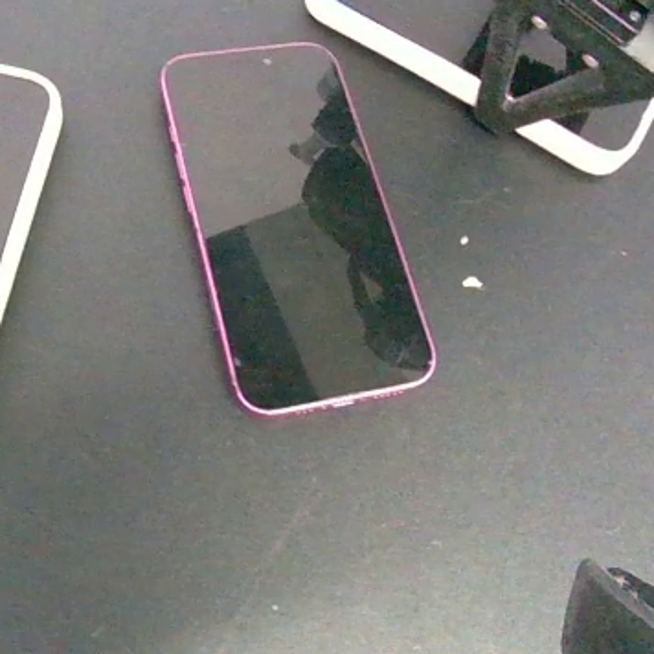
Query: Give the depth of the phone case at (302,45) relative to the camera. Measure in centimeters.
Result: 28.8 centimeters.
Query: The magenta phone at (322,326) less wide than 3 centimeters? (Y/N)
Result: N.
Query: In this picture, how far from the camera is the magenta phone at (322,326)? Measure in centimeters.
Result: 24.7 centimeters.
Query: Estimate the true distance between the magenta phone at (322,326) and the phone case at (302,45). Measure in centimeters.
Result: 12.2 centimeters.
